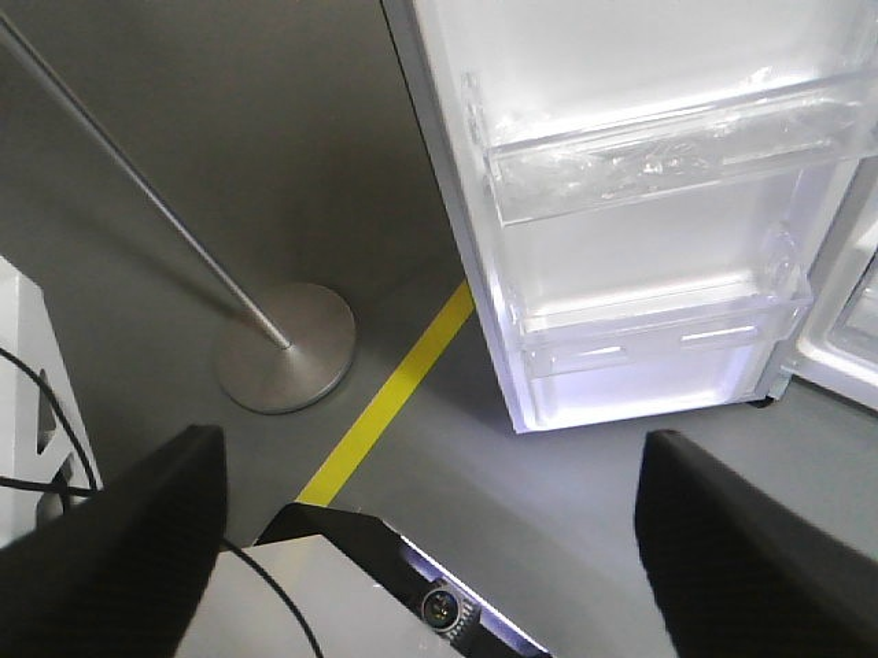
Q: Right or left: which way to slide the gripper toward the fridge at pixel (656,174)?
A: right
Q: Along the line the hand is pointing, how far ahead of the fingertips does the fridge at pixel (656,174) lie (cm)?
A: 36.4
